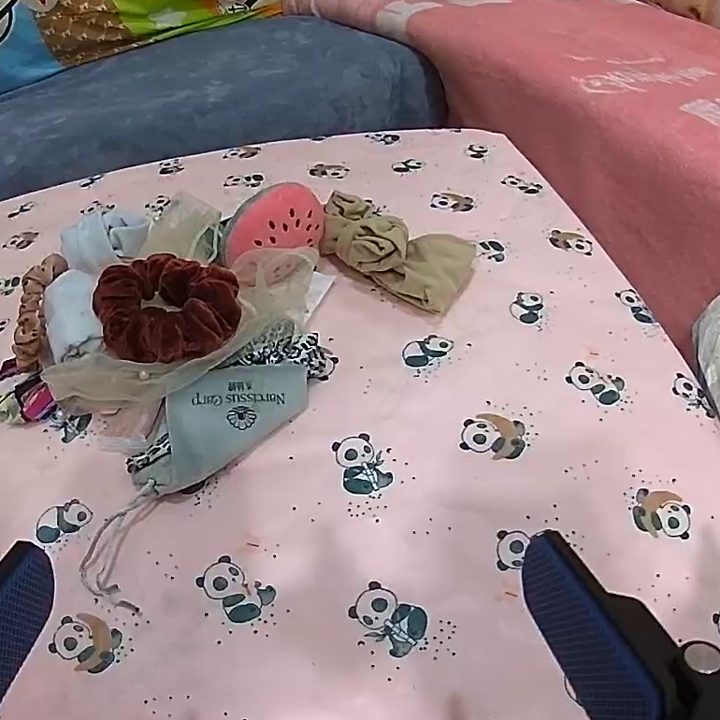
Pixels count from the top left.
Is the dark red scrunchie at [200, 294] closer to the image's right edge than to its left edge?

no

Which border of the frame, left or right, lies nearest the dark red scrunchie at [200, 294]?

left

